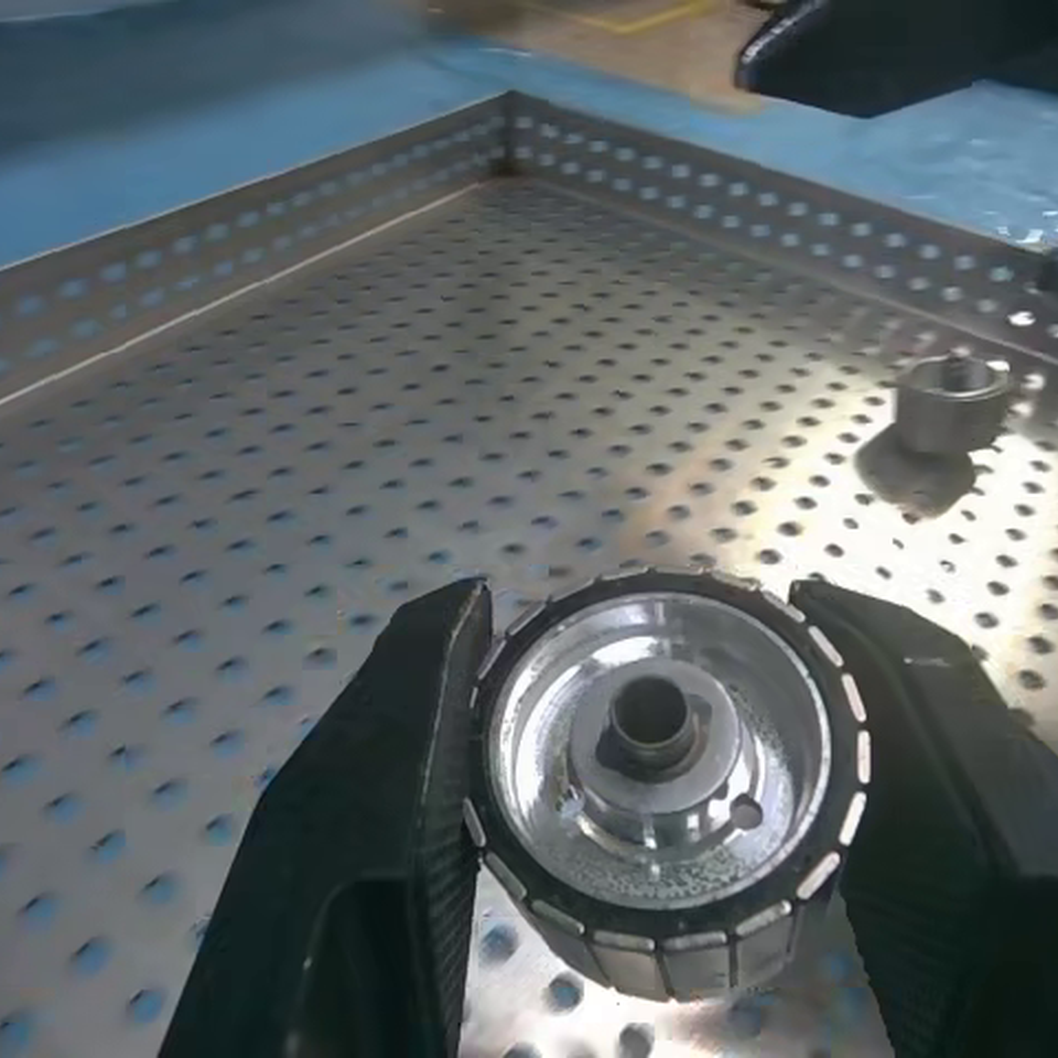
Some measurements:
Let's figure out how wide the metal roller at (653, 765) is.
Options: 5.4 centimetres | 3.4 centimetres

3.4 centimetres

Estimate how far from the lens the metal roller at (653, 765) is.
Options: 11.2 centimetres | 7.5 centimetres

7.5 centimetres

